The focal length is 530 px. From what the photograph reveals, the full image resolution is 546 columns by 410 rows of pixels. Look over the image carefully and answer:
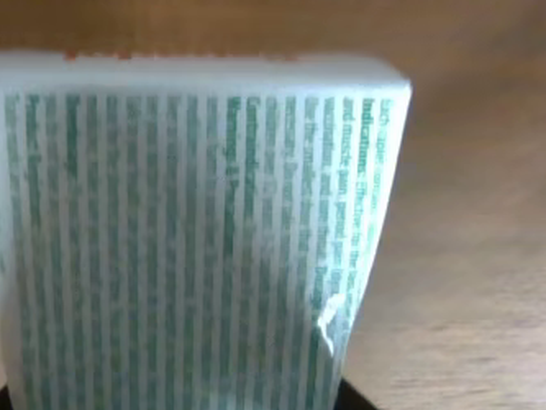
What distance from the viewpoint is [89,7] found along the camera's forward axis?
12.2 centimetres

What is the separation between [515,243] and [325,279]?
0.108m

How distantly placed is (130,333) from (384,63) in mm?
98

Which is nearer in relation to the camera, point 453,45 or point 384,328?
point 453,45

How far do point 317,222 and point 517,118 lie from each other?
0.335 ft

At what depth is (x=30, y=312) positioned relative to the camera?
65 millimetres

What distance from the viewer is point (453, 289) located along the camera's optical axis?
0.525 feet

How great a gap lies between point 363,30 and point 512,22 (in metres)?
0.036

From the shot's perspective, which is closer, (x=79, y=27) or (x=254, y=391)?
(x=254, y=391)

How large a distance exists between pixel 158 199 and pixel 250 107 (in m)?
0.015

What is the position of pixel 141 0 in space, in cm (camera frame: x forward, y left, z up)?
(12.4, 3.2, 4.9)

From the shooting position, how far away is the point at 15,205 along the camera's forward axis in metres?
0.060

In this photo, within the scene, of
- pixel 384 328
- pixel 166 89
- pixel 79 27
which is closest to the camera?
pixel 166 89

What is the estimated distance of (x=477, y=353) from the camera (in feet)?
0.550

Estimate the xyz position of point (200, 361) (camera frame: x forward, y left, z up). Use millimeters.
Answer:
(70, 10, -21)

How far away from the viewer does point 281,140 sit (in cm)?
6.3

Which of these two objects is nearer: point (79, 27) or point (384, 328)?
point (79, 27)

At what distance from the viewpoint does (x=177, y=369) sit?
0.231 ft

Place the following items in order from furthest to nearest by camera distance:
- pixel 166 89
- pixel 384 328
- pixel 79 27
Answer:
1. pixel 384 328
2. pixel 79 27
3. pixel 166 89

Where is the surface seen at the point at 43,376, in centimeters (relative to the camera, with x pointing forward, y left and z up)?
(6.7, 3.1, -2.3)

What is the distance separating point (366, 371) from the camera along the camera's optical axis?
16.4 cm

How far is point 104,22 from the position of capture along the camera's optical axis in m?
0.124

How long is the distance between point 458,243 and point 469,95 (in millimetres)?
40
